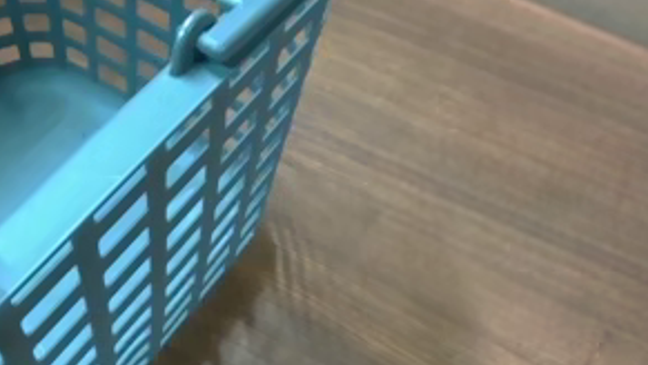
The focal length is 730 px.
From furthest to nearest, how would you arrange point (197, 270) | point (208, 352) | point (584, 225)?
point (584, 225) → point (208, 352) → point (197, 270)

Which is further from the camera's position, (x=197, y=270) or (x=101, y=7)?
(x=101, y=7)

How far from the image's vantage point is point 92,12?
46.9 centimetres

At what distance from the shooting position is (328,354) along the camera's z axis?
453mm

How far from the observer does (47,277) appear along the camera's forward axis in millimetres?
206

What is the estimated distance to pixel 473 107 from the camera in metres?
0.603

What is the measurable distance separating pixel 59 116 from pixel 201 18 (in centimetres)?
33.6

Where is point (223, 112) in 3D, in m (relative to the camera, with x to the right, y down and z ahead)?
(-0.038, -0.026, 0.269)

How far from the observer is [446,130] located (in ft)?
1.923

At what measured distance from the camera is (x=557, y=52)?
65.5cm

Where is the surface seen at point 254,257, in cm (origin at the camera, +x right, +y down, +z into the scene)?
(-4.8, 5.1, 49.0)

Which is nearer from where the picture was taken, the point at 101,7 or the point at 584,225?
the point at 101,7

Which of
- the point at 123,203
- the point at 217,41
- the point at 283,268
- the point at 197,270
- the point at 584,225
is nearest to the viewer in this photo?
the point at 217,41

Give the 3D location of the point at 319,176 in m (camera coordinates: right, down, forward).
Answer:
(-0.005, -0.003, 0.540)

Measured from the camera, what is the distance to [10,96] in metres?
0.499

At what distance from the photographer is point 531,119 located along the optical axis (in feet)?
1.981

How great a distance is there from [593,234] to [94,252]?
1.340 feet

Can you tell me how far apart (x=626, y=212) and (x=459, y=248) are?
0.133 m

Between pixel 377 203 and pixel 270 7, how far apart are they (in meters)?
0.331

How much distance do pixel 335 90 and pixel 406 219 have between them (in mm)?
132

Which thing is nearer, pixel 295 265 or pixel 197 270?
pixel 197 270

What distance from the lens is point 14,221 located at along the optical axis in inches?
6.45

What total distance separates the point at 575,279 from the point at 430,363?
12.6 centimetres
